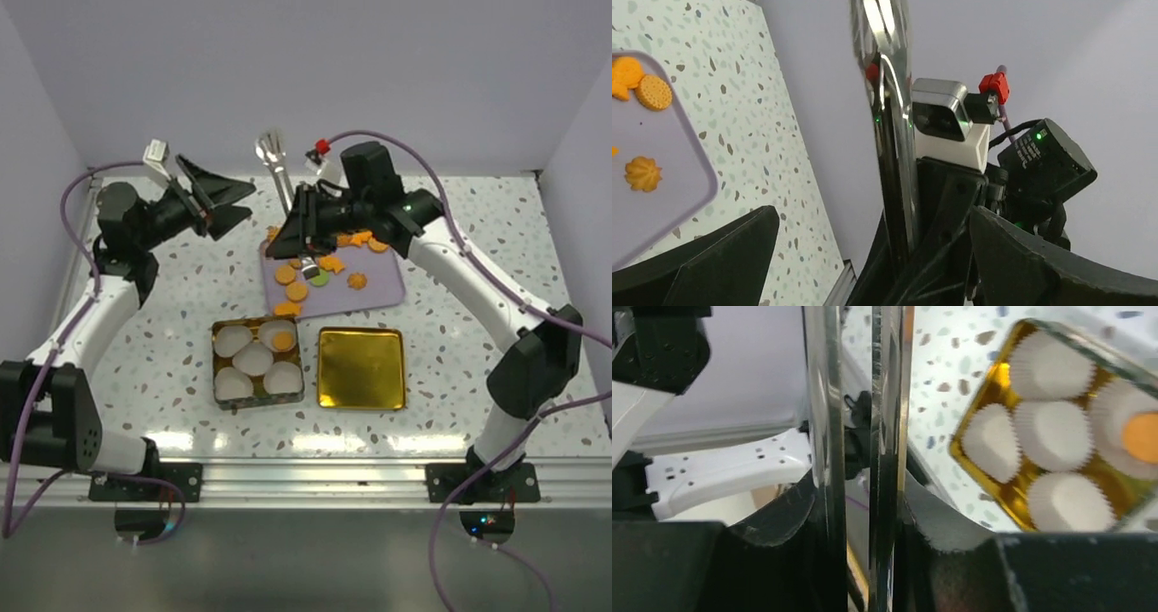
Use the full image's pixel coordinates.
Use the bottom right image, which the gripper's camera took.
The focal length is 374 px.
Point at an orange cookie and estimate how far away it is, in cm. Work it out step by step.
Position in the image: (1145, 437)
Edge pixels: (1140, 413), (1140, 460)
Span in pixels = 460 - 413 = 47 px
True span ~ 3.8 cm
Depth = focal length * true span / span in pixels = 374 * 3.8 / 47 = 30.2 cm
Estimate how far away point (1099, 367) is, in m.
0.310
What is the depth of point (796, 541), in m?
0.065
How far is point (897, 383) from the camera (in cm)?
7.1
